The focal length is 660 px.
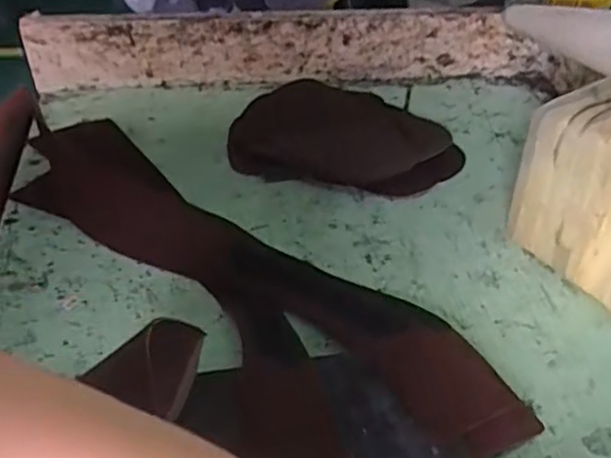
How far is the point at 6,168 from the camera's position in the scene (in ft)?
2.031

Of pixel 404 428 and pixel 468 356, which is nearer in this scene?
pixel 404 428

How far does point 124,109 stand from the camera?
621 mm

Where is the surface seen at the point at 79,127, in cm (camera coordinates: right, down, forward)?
(-20.4, -9.2, 61.5)

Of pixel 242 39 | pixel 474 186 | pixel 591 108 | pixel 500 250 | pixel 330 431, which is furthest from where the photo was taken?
pixel 242 39

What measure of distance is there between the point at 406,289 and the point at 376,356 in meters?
0.091

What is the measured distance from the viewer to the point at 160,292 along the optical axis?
0.460 metres

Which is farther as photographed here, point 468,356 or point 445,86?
point 445,86

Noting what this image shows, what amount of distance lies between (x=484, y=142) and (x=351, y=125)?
12.9cm

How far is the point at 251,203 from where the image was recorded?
1.759 feet

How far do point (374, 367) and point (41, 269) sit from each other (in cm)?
24.9

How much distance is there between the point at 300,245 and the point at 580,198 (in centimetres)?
20.2

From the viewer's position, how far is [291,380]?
379mm

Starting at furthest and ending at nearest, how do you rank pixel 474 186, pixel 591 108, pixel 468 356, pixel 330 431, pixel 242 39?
pixel 242 39 > pixel 474 186 > pixel 591 108 > pixel 468 356 > pixel 330 431

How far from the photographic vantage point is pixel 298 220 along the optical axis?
524 millimetres

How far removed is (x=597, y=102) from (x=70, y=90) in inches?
19.08

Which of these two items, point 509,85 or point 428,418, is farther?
point 509,85

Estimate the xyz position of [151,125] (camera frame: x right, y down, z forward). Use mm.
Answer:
(-141, -95, 617)

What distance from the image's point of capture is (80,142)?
0.601 metres

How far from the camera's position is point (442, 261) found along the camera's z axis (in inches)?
19.34

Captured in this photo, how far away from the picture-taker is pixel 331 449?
34.9 centimetres

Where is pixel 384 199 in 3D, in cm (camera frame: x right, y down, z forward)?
(6.5, -2.5, 54.3)
